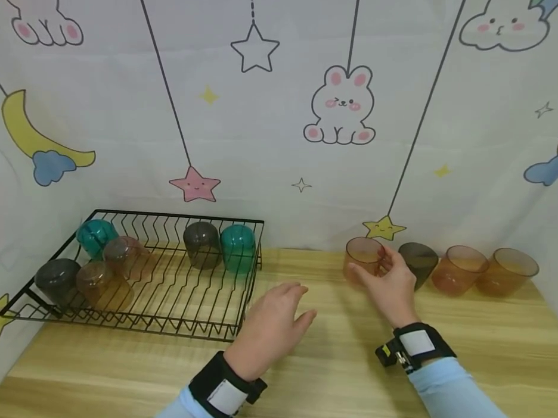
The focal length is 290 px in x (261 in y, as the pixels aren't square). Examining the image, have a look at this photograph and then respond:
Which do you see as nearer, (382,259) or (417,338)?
(417,338)

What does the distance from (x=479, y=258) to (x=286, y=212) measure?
16.44 inches

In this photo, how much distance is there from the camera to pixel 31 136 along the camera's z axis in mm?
523

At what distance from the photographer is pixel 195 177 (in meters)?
0.586

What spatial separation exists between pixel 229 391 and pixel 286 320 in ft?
0.368

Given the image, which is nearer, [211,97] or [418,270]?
[211,97]

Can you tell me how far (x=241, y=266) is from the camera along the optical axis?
0.612m

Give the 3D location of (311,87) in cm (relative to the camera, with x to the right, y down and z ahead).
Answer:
(5.0, -21.0, 45.5)

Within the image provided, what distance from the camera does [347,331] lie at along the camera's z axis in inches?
22.06

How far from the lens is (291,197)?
2.035 feet

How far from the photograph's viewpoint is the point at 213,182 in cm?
59.4

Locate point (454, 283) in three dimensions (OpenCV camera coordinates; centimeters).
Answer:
(36.6, 17.4, 62.8)

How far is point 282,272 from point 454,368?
14.03 inches

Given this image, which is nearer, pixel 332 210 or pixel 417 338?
pixel 417 338

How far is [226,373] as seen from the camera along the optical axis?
1.142 ft

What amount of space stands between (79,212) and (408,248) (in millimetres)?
713

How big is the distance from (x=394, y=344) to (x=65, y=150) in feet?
2.341

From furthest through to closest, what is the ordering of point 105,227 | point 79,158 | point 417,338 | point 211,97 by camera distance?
point 105,227
point 79,158
point 211,97
point 417,338

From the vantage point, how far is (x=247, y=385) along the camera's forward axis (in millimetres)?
347

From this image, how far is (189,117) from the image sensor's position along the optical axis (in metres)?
0.495

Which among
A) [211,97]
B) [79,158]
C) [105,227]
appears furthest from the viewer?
[105,227]

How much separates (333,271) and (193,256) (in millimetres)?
314

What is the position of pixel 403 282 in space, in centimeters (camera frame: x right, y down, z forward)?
(20.4, 13.4, 48.8)
